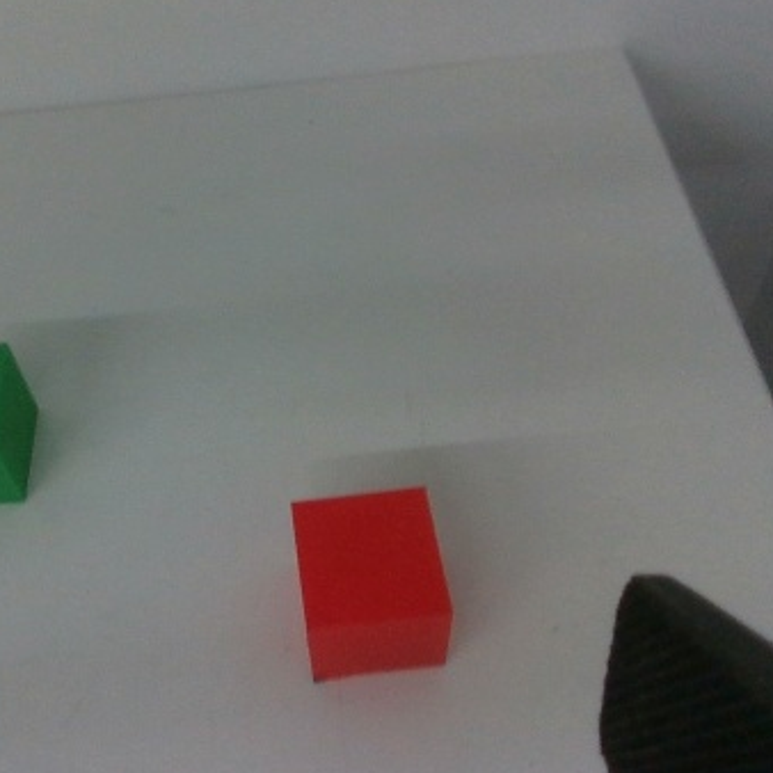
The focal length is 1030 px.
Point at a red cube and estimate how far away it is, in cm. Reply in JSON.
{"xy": [376, 588], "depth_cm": 35.3}
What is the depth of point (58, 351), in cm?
49.0
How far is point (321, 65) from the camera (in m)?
0.590
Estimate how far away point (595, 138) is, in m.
0.545
